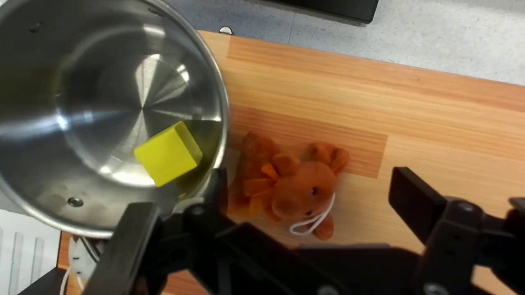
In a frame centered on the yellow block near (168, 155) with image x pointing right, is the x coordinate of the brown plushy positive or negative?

positive

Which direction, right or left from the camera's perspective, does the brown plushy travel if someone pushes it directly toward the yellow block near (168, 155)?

left

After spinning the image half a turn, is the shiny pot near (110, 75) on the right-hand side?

yes

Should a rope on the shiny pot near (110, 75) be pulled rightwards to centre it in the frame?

yes

